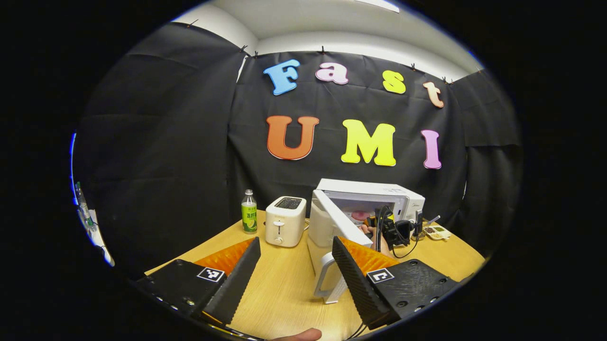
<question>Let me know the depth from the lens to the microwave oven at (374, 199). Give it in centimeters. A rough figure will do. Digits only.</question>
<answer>46</answer>
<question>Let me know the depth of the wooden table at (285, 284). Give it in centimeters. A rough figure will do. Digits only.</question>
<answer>28</answer>
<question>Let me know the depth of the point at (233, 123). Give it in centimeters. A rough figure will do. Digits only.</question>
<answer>87</answer>
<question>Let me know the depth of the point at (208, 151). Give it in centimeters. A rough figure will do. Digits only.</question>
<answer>75</answer>
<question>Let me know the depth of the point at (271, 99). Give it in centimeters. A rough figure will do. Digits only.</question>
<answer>86</answer>
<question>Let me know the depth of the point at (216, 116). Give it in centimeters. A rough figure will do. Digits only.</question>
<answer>76</answer>
